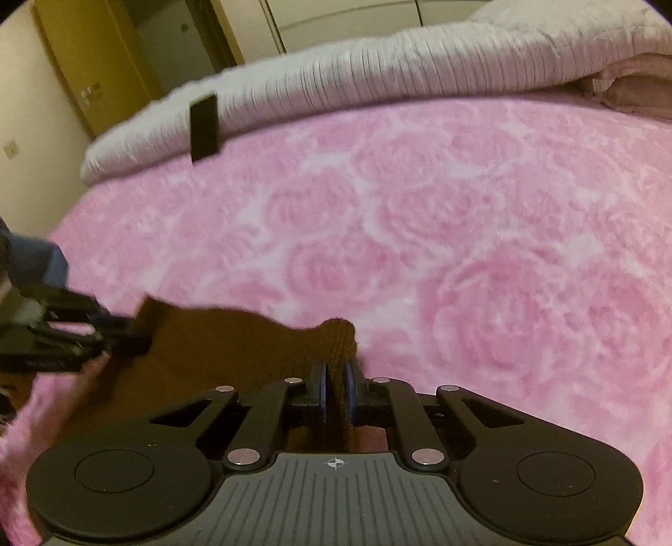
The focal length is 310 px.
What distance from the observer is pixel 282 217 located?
33.8 centimetres

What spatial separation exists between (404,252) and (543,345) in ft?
0.43

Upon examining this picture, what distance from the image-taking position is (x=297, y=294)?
25.1 centimetres

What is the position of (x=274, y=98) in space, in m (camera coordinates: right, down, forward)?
(-0.116, -0.401, 0.543)

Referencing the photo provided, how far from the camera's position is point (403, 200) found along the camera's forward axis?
30.0 cm

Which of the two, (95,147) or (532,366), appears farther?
(95,147)

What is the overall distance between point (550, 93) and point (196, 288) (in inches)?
29.46

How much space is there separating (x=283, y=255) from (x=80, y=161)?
2.02 meters

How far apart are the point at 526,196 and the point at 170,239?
0.44 meters

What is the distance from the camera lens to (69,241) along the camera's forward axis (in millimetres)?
595

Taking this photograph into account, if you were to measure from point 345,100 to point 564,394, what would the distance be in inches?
23.76

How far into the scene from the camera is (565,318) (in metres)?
0.17

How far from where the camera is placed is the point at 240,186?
17.01 inches

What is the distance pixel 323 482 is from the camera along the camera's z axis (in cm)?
5.2

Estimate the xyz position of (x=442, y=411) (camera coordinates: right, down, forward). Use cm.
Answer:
(3.2, 3.4, 8.4)

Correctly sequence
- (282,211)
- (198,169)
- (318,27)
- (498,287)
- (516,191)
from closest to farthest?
(498,287)
(516,191)
(282,211)
(198,169)
(318,27)

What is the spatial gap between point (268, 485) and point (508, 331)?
17.8 cm

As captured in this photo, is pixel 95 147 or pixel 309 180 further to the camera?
pixel 95 147

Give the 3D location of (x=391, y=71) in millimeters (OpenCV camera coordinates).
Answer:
(113, -423, 476)

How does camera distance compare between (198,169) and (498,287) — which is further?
(198,169)

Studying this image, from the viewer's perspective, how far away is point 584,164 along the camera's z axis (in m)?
0.27

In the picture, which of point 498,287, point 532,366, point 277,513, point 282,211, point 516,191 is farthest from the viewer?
point 282,211

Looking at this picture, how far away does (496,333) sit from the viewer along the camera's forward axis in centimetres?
17.9
